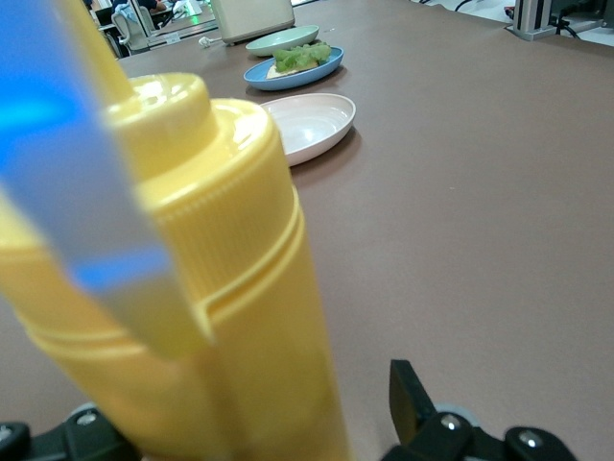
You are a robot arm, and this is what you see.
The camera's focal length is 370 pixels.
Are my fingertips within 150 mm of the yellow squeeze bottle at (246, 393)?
yes
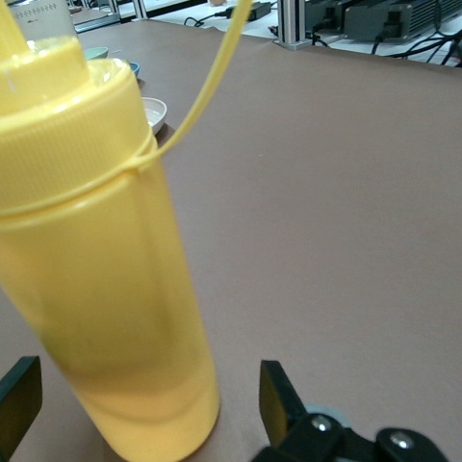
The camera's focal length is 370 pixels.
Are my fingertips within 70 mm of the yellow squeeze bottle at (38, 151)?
no
